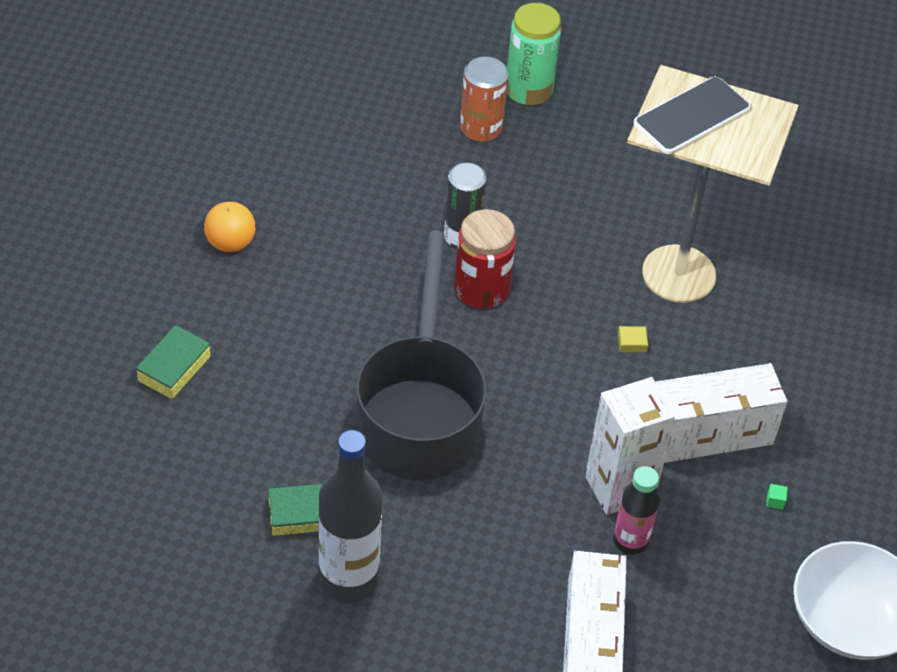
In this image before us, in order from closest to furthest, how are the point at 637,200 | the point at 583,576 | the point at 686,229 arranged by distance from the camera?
the point at 583,576
the point at 686,229
the point at 637,200

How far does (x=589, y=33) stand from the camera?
3065 millimetres

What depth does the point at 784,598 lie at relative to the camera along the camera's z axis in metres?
2.431

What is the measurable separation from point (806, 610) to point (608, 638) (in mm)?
278

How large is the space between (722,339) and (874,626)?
0.483 metres

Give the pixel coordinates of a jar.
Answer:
[533,53]

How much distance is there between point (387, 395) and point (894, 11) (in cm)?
116.0

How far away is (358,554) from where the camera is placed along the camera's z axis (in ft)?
7.562

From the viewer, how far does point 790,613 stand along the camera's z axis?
241.8 cm

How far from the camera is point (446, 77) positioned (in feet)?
9.795

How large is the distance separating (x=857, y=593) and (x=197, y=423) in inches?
35.14

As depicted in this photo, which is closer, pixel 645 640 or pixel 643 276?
pixel 645 640

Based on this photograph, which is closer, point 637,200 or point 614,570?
point 614,570

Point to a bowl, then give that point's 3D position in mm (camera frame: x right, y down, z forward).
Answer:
(850, 599), at (513, 337, 2431)

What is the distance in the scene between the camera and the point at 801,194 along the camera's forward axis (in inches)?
113.01

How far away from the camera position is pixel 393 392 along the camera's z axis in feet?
8.515

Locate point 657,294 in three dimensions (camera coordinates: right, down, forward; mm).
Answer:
(300, -60, 2729)

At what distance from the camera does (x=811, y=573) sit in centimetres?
242.5

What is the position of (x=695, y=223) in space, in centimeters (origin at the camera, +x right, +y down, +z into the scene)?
(34.4, -15.7, 265.9)
